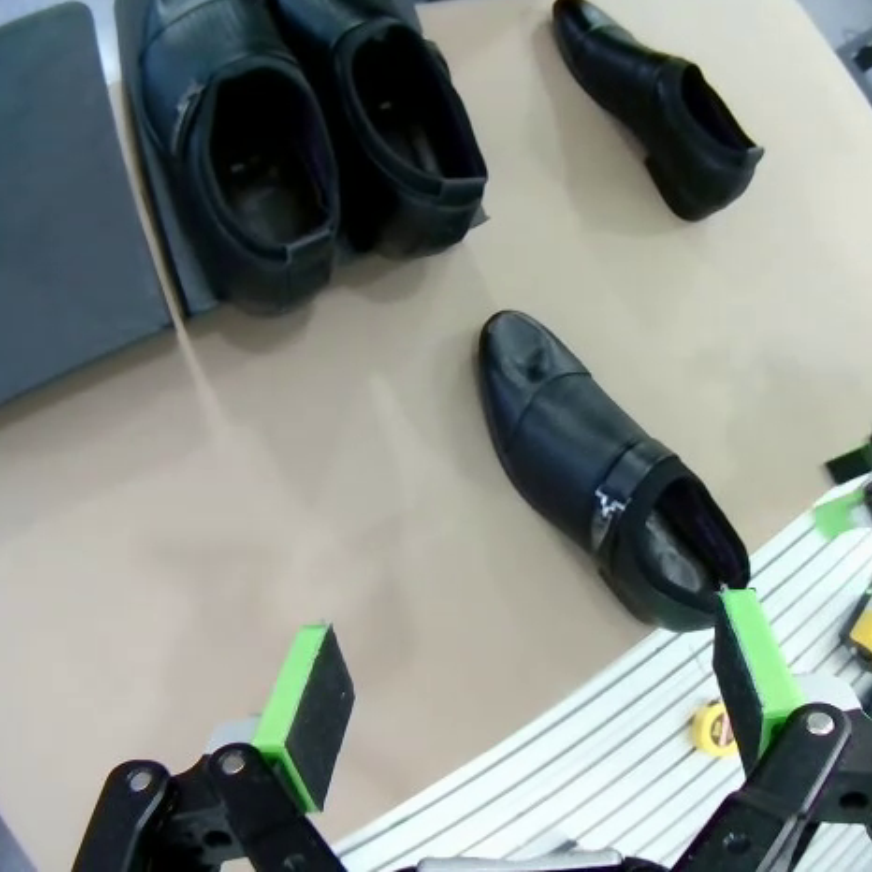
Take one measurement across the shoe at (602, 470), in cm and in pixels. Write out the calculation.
True span ≈ 9.3 cm
Endpoints: (549, 521), (643, 433)
Span in the image = √((643 − 549)² + (521 − 433)²) = 129 px
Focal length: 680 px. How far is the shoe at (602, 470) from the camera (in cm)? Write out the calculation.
Depth = focal length × true span ÷ span in the image = 680 × 9.3 ÷ 129 = 49.0 cm
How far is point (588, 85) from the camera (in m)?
0.596
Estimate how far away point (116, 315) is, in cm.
34.9
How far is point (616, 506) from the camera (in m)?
0.434
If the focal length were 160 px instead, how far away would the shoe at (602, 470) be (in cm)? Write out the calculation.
Depth = focal length × true span ÷ span in the image = 160 × 9.3 ÷ 129 = 11.5 cm
